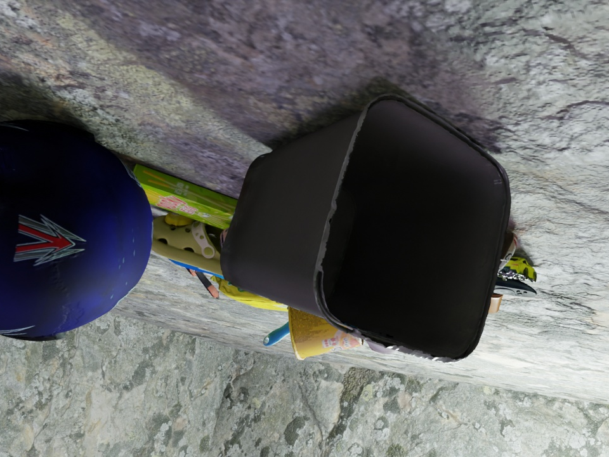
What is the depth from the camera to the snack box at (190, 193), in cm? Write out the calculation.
Opposite edges: (134, 175), (234, 211)
Physical size parallel to the image plane ≈ 14.8 cm
Size in pixels = √((234 − 134)² + (211 − 175)²) = 106 px
Focal length ≈ 580 px
Depth = focal length × physical size ÷ size in pixels = 580 × 14.8 ÷ 106 = 81.0 cm
